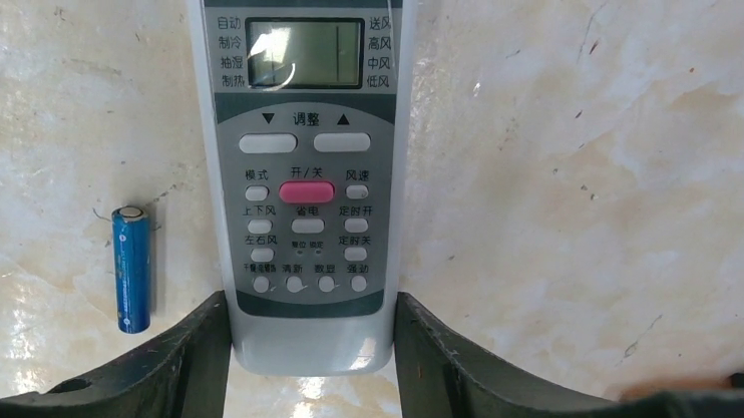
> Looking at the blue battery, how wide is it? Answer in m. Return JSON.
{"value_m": 0.011}
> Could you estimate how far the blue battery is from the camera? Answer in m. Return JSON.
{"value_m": 0.134}
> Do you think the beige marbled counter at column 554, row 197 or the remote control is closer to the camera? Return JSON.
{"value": "remote control"}
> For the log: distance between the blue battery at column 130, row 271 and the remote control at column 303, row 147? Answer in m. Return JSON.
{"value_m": 0.068}
